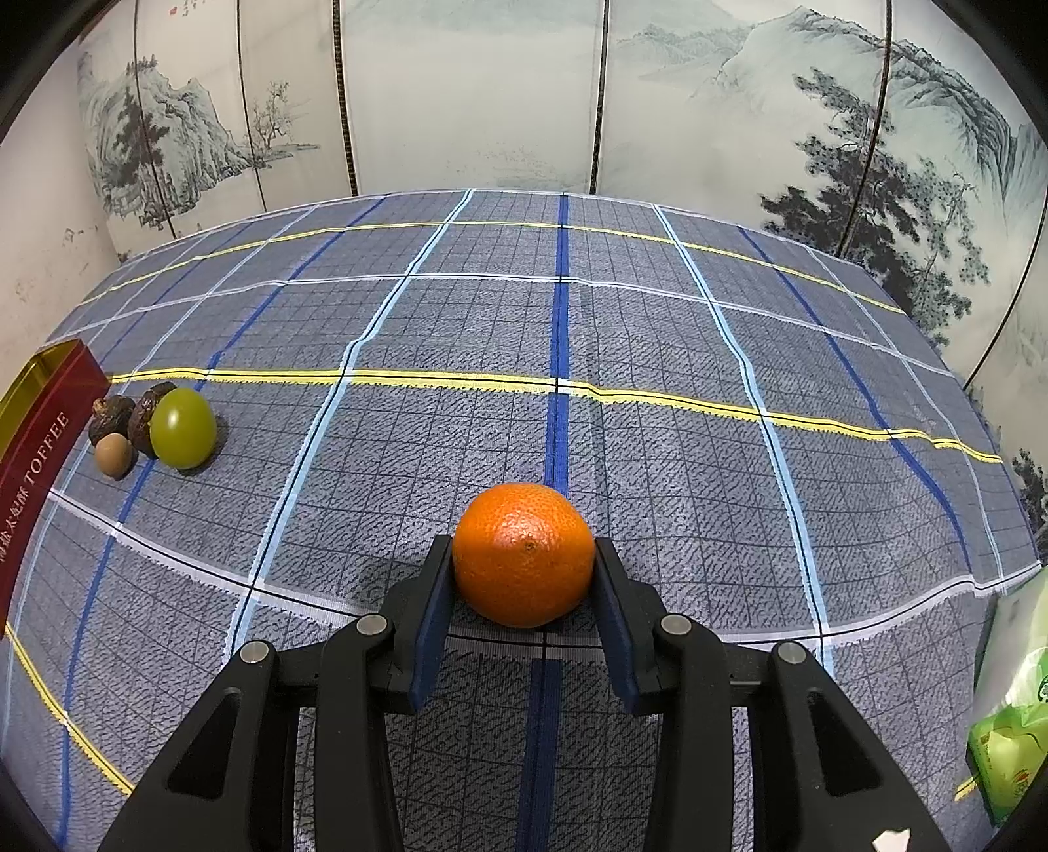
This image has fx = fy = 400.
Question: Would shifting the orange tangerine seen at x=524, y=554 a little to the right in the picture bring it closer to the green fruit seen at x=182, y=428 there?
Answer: No.

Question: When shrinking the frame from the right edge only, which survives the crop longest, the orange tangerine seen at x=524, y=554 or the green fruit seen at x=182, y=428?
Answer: The green fruit.

